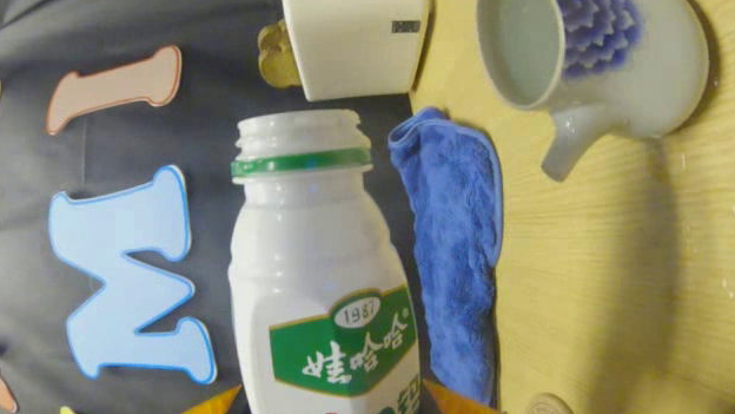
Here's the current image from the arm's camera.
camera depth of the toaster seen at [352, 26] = 14.0 inches
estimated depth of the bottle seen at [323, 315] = 3.3 inches
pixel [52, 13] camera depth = 22.5 inches
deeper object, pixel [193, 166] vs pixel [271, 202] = pixel [193, 166]
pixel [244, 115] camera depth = 22.5 inches
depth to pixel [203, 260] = 21.8 inches
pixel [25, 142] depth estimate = 22.8 inches
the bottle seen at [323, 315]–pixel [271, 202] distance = 1.3 inches
